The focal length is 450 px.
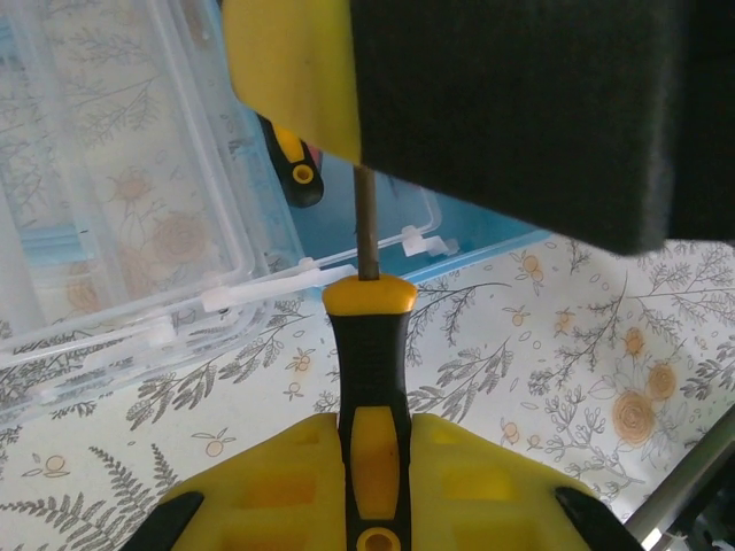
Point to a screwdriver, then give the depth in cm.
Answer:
[370, 346], 8.3 cm

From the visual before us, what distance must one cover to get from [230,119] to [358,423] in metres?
0.236

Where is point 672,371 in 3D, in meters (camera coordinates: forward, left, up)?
(0.348, -0.237, -0.075)

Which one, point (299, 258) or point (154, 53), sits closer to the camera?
point (299, 258)

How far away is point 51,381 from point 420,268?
0.627 ft

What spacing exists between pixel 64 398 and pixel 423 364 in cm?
19.6

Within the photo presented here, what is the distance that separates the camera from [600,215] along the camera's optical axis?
4.7 centimetres

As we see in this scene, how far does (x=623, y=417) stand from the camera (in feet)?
1.069

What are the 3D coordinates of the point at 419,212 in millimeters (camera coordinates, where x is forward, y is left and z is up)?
(194, -21, 27)

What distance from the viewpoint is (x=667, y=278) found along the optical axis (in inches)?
14.22

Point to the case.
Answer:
(482, 235)

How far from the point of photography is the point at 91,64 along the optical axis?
24.7 centimetres

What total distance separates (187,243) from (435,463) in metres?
0.216

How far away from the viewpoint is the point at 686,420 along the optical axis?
1.130 feet

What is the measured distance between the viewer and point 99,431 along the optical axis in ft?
0.730

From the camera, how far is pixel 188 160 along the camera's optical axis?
25.6 centimetres

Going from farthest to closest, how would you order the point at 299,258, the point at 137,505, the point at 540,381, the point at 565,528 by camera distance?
the point at 540,381 → the point at 137,505 → the point at 299,258 → the point at 565,528

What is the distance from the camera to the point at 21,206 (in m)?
0.226

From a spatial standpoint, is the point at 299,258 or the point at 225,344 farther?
the point at 225,344
